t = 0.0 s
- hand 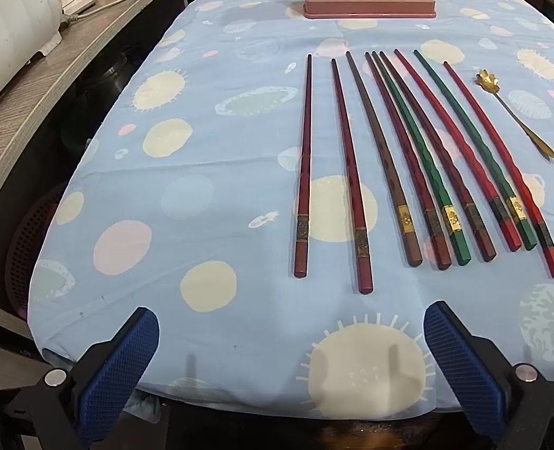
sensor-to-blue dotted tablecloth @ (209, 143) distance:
26 centimeters.
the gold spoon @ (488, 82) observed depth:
25 centimeters.
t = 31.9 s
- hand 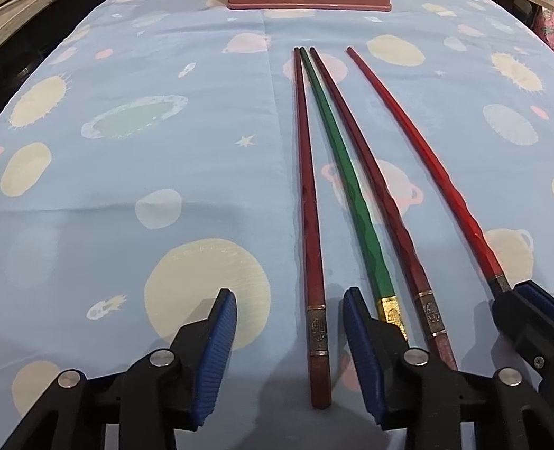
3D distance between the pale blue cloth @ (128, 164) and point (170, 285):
8 centimeters.
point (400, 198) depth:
15 centimeters.
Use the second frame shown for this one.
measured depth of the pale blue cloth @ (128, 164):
17 centimeters.
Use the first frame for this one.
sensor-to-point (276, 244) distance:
20 centimeters.
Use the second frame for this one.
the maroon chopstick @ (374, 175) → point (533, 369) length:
13 centimeters.
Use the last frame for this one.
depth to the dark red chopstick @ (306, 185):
16 centimeters.
